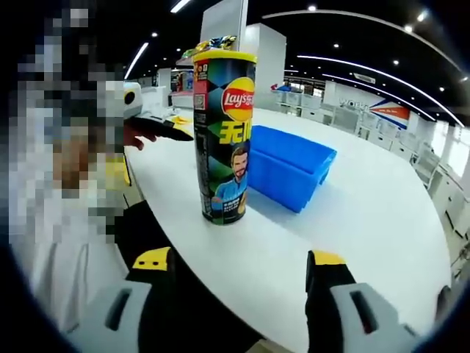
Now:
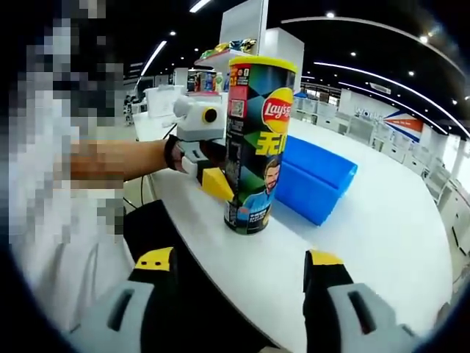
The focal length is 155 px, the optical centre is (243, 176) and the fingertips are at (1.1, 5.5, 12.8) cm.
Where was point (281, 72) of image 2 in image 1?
[241, 64]
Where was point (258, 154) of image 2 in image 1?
[222, 142]
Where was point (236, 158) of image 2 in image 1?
[203, 149]
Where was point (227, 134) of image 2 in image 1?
[194, 127]
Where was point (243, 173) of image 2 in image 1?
[211, 163]
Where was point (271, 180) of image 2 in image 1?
[239, 168]
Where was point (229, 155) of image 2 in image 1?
[197, 147]
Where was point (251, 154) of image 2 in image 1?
[216, 143]
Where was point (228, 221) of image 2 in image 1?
[204, 213]
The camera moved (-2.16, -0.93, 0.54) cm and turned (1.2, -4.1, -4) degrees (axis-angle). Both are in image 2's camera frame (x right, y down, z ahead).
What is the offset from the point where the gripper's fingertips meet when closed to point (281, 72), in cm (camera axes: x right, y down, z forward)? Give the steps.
In image 1: (241, 64)
Lens distortion: too large to triangulate
Estimated depth ≈ 10.8 cm
Right of the camera ≈ 3.3 cm
Down from the camera ≈ -8.9 cm
From the fingertips = (right, down, depth) - fingertips = (3.3, -8.9, 10.8) - (1.1, 5.5, 12.8) = (2.2, -14.4, -2.0) cm
If I closed now, would that point be between the fingertips? no
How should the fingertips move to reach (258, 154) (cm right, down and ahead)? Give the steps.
In image 1: (222, 142)
Lens distortion: small
With the camera's turn undone = (222, 142) rotated by (-1.2, 4.1, 4) degrees = (236, 145)
Parallax in x = 236 - 258 = -22 px
Pixels from centre = 236 - 243 = -7 px
Depth = (focal length · move right - pixels from centre · move ahead) / parallax = (155 · (-2.16) - (-7) · 0.54) / (-22) = (-334.8 - (-3.78)) / (-22) = -331.02 / (-22) = 15.0 cm
Right of the camera = (x - centre x) · depth / focal length = (258 - 243) · 15.0 / 155 = 1.5 cm
Down from the camera = (y - centre y) · depth / focal length = (154 - 176) · 15.0 / 155 = -2.1 cm
From the fingertips = (right, down, depth) - fingertips = (1.5, -2.1, 15.0) - (1.1, 5.5, 12.8) = (0.4, -7.6, 2.2) cm
If I closed now, would that point be between the fingertips? no
